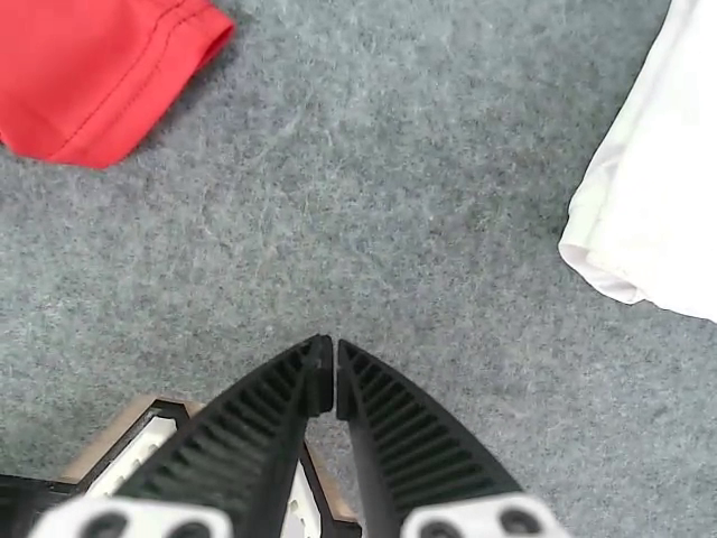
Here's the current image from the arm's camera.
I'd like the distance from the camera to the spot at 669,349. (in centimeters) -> 26.1 cm
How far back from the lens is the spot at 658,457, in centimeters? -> 27.6 cm
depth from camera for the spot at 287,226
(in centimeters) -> 22.4 cm
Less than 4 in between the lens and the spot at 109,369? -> no
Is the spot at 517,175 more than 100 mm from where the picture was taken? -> yes
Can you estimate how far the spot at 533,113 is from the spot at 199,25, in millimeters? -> 142 mm
